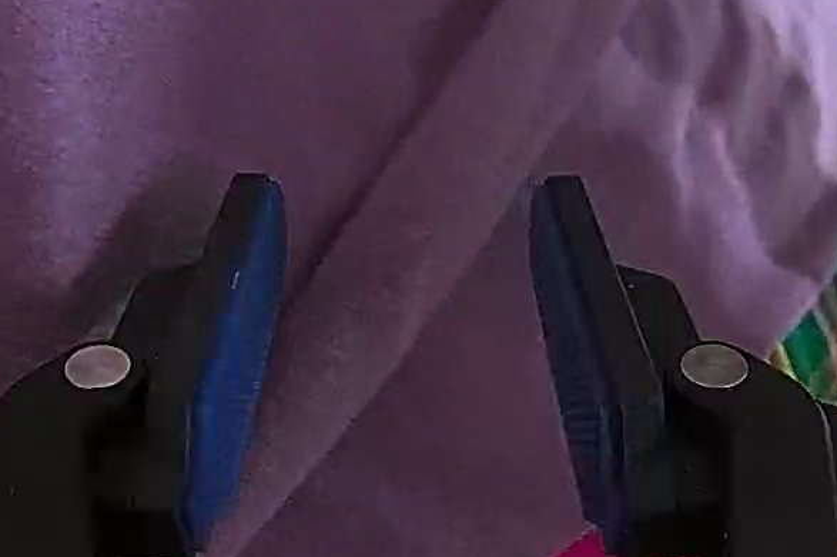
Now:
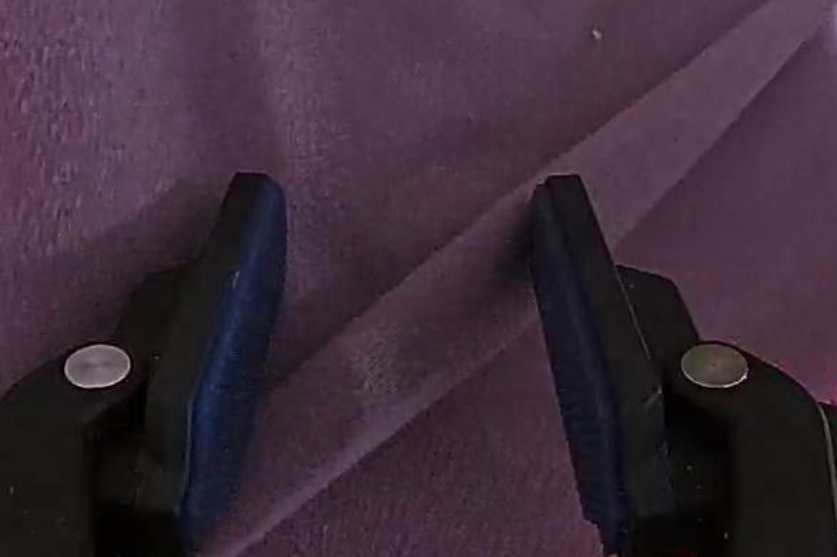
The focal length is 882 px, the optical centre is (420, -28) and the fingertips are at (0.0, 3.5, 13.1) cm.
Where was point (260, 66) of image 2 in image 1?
[213, 113]
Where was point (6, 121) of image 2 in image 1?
out of view
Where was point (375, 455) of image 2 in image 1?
[315, 471]
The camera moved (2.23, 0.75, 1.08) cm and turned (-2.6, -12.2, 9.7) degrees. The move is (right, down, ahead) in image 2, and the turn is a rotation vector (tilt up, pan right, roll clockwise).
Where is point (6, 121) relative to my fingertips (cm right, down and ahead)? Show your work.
Match in image 1: out of view, so can't triangulate
Depth ≈ 11.1 cm
Right of the camera ≈ -5.7 cm
Down from the camera ≈ 2.1 cm
Offset = (right, down, depth) − fingertips = (-5.7, 2.1, 11.1) − (0.0, 3.5, 13.1) = (-5.7, -1.4, -2.0) cm
Between the fingers? no
